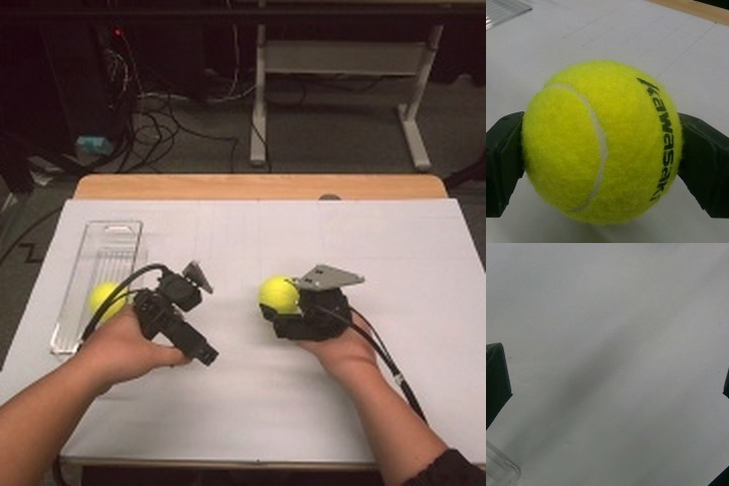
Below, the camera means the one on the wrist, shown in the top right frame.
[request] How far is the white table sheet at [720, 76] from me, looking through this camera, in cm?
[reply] Around 22.5 centimeters.
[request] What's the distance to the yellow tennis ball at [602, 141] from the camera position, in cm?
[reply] Around 5.6 centimeters.
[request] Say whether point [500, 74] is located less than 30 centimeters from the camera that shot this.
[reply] Yes.
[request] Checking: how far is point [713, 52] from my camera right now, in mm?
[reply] Around 251 millimeters.
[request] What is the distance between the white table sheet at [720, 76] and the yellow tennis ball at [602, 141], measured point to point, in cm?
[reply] Around 20.7 centimeters.
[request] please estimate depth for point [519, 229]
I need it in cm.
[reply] Around 12.1 centimeters.
